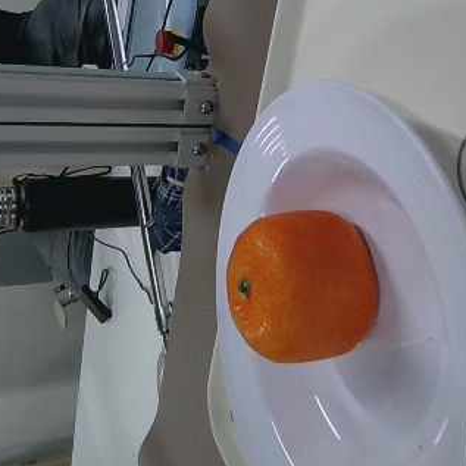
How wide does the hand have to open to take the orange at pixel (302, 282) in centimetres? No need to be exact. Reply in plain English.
To fit around the orange at pixel (302, 282), the fingers should spread 7 cm.
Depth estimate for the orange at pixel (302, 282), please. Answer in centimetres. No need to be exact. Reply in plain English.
The orange at pixel (302, 282) sits 29 cm from the camera.
